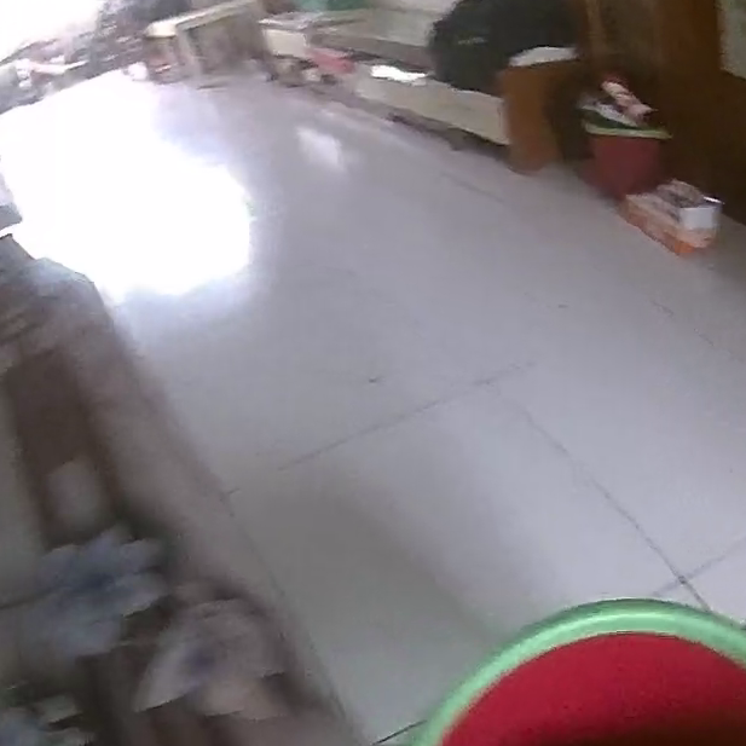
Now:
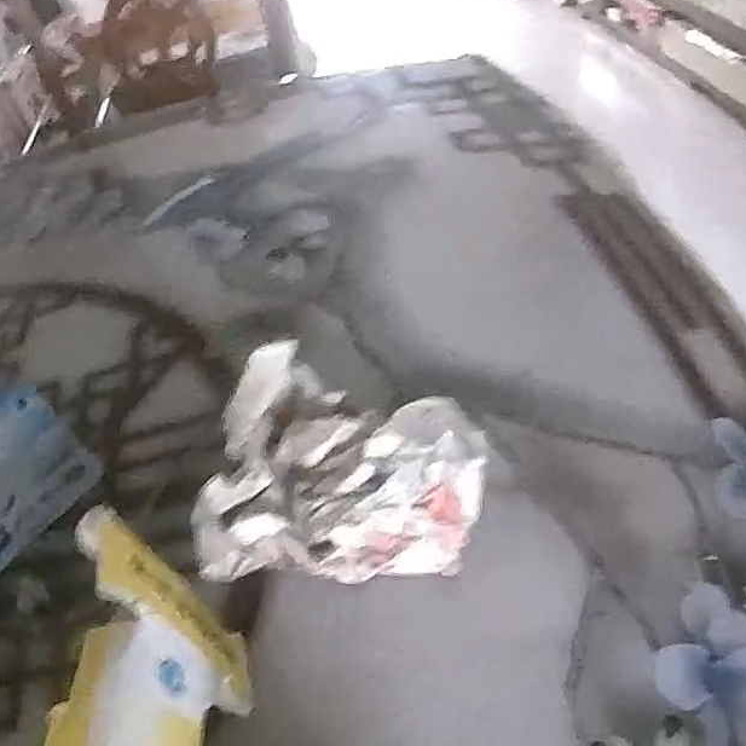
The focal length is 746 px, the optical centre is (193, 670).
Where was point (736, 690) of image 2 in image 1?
out of view
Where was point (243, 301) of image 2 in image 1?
out of view
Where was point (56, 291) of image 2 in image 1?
out of view
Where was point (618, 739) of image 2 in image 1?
out of view
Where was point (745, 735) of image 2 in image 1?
out of view
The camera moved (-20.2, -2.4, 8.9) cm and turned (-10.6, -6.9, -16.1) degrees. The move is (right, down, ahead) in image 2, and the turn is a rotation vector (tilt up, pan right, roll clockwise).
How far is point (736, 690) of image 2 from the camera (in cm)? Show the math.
Match in image 1: out of view, so can't triangulate
Depth by eye ≈ 18.5 cm
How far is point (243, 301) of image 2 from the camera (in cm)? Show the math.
Match in image 1: out of view, so can't triangulate
Depth by eye ≈ 32.9 cm
